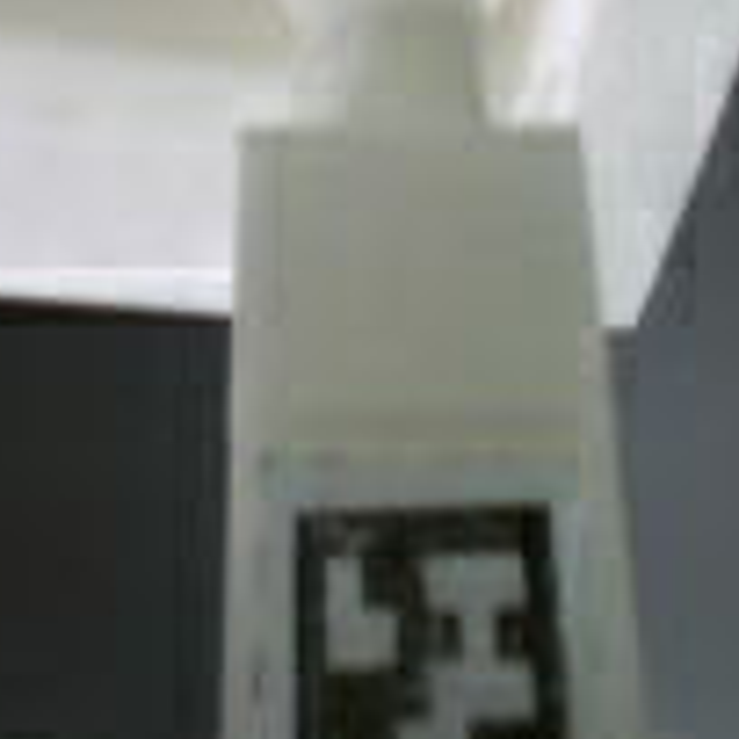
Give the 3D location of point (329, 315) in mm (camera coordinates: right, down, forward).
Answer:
(-3, -2, 81)

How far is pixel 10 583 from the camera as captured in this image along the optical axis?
0.23 metres

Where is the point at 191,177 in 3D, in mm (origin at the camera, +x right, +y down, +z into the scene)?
(-22, -13, 139)

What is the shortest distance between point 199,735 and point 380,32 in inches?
7.34

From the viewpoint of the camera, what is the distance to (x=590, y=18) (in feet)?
0.44

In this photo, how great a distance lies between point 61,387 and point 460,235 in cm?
13.5

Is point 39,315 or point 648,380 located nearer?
point 39,315

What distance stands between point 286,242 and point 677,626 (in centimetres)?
20.0

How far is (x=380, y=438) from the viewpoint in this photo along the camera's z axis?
0.256ft

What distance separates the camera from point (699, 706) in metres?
0.28

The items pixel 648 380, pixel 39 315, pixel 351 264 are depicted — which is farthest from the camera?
pixel 648 380

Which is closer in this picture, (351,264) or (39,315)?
(351,264)

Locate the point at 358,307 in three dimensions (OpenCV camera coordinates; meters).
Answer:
(-0.001, -0.002, 0.081)

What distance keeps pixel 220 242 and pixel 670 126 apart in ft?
0.19

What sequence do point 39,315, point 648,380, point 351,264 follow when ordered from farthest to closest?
1. point 648,380
2. point 39,315
3. point 351,264

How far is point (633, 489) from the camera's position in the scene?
0.23 meters

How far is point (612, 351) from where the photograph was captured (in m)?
0.21

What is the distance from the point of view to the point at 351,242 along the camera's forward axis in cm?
8.3

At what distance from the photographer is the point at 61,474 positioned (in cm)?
21.5

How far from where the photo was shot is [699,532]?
24.6cm

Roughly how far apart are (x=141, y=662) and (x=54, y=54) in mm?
133
